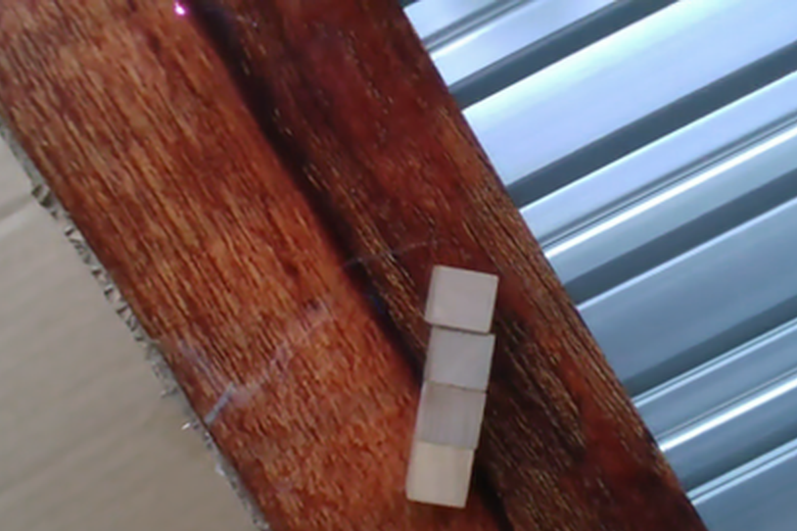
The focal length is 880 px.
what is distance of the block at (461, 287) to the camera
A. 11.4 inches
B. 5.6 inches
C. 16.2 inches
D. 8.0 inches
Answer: A
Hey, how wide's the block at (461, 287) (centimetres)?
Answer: 2.1 centimetres
